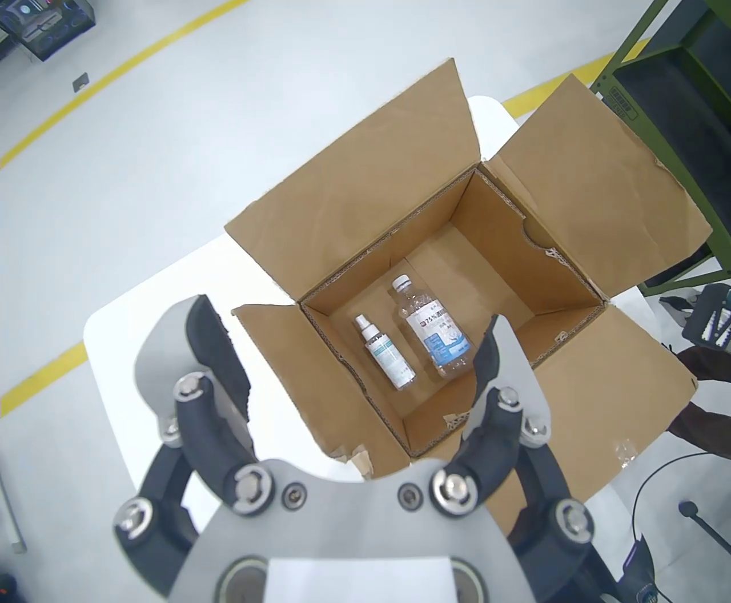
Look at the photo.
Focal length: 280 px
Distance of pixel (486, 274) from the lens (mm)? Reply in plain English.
Maybe 479 mm.

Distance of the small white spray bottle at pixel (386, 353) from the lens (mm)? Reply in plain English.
Maybe 443 mm.

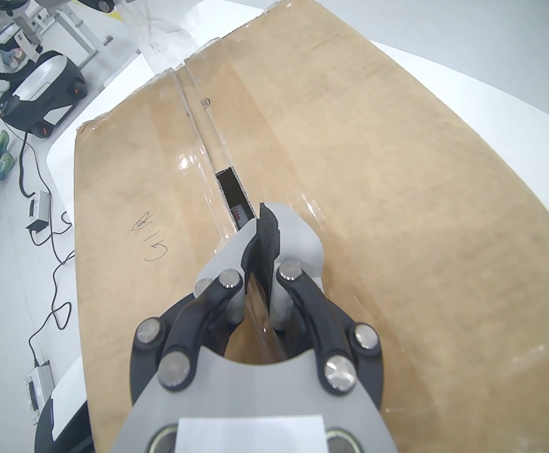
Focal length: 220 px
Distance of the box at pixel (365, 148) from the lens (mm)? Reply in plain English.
Maybe 126 mm.

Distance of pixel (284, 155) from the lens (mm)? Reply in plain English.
Maybe 138 mm.

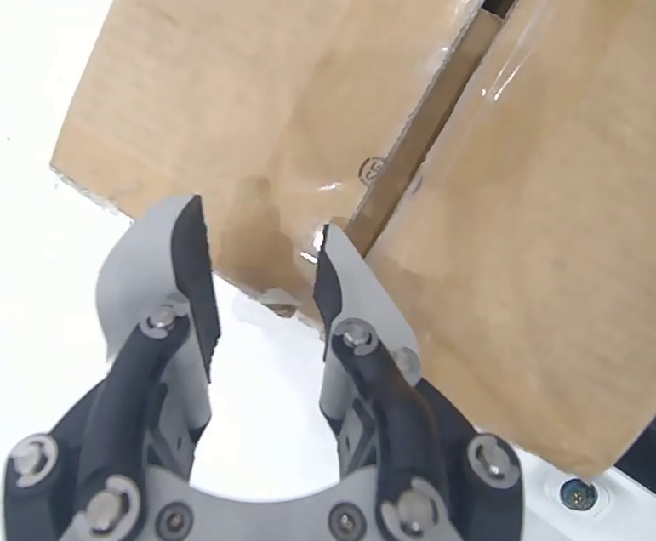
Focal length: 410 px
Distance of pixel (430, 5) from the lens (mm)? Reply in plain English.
Maybe 125 mm.

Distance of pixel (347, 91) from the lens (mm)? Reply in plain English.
Maybe 131 mm.

